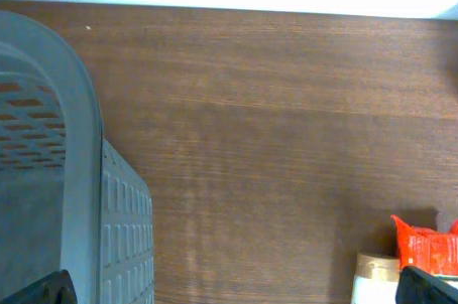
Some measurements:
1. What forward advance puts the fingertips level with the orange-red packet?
around 22.4 centimeters
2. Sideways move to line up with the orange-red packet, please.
22.1 centimeters right
